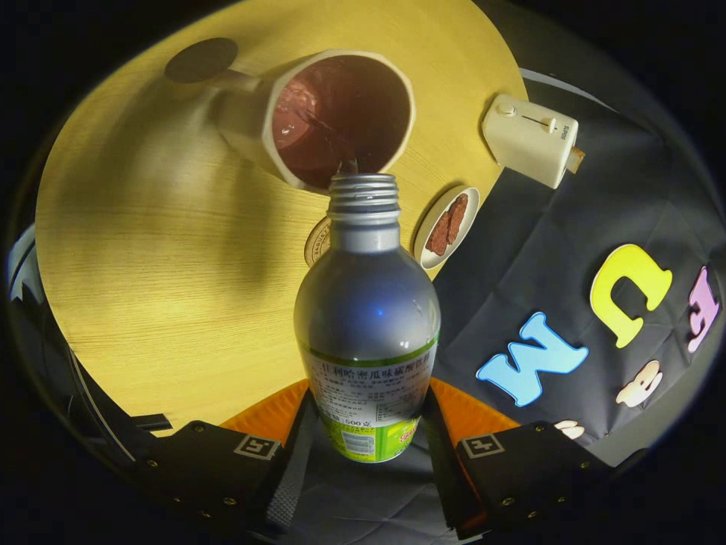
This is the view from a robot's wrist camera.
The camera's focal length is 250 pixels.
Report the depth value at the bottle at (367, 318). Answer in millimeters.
Approximately 80 millimeters.
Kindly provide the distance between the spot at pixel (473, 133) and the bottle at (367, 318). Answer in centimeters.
Approximately 44.0 centimeters.
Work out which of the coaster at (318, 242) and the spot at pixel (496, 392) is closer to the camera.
The coaster at (318, 242).
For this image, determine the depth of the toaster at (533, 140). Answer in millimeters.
Approximately 263 millimeters.
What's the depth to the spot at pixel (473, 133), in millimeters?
Approximately 340 millimeters.
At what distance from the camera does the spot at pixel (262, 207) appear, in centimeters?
Approximately 22.7 centimeters.
